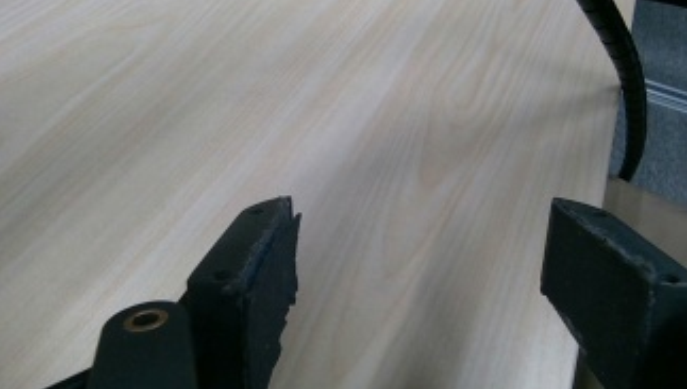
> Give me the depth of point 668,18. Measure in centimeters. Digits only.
133.3
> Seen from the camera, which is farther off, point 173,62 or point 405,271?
point 173,62
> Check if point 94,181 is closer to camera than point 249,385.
no
